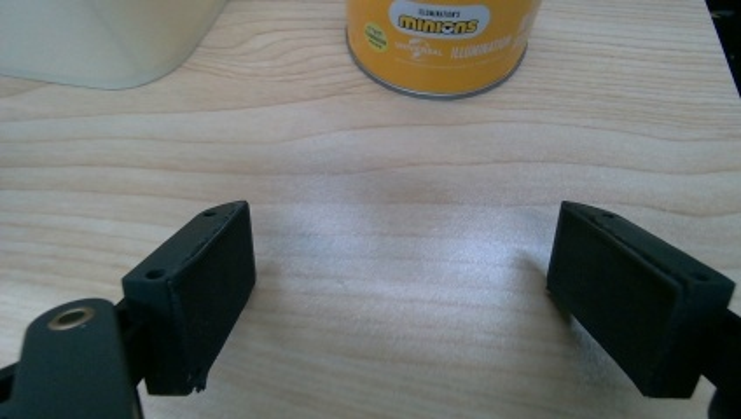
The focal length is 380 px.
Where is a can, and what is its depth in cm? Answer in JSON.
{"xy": [439, 48], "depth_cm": 11.3}
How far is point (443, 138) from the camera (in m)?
0.124
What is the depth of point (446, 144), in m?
0.123
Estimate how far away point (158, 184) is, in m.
0.120
